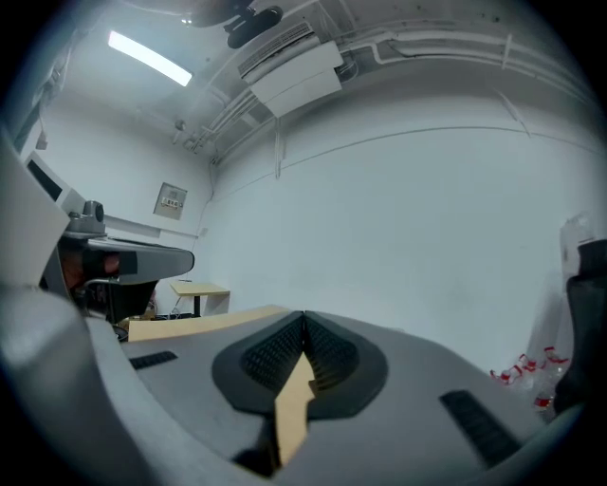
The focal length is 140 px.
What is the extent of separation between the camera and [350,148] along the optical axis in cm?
91.5

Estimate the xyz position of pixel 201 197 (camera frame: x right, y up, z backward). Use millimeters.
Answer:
(-1568, 679, -1844)

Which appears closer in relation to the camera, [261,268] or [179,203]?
[261,268]

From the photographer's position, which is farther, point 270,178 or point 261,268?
point 270,178

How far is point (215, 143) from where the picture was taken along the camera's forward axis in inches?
66.46

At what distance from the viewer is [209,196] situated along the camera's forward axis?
1.94 meters

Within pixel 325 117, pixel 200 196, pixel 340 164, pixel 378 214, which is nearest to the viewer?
pixel 378 214

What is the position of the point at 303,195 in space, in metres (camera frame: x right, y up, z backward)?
(-0.017, 0.361, -1.051)

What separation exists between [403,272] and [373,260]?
17.0 cm

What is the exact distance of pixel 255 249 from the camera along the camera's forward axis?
47.61 inches

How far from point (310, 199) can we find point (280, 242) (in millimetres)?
391

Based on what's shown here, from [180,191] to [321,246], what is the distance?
2.12m

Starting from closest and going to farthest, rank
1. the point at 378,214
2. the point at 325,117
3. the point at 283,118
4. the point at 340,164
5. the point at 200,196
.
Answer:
1. the point at 378,214
2. the point at 340,164
3. the point at 325,117
4. the point at 283,118
5. the point at 200,196

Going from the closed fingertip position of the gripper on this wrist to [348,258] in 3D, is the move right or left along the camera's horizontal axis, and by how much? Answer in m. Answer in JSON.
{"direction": "right", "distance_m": 0.257}

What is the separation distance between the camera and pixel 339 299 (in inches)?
31.08

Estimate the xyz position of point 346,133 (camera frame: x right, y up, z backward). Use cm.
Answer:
(32.9, 86.9, -95.4)

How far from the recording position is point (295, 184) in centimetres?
111.0

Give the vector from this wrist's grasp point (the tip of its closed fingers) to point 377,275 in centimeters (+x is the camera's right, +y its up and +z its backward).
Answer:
(38.9, -12.2, -60.0)

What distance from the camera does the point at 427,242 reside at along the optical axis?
0.60 m

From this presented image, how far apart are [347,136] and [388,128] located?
312 mm

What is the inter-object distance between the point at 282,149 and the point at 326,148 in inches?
20.91

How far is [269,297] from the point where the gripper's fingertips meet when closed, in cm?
103.9

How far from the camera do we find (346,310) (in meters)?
0.76

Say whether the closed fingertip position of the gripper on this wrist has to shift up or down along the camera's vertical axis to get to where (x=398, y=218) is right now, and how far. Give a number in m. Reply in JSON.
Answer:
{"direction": "up", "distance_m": 0.183}

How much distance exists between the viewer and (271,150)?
1.39 meters

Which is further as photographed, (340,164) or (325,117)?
(325,117)

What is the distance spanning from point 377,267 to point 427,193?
500 millimetres
